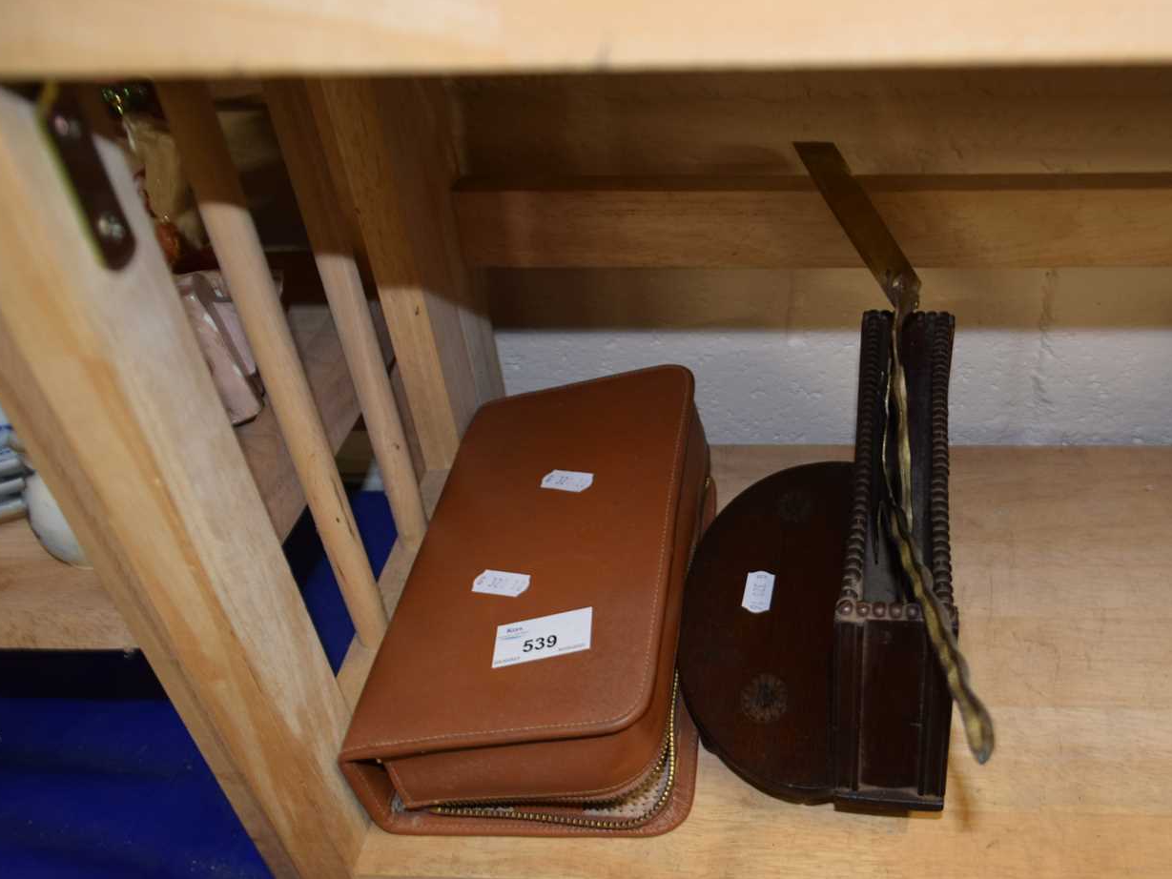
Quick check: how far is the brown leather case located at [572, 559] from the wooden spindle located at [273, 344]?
19.9 cm
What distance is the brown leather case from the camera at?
66.7 cm
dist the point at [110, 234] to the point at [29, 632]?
25.7 cm
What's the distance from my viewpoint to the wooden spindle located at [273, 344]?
55.0 cm
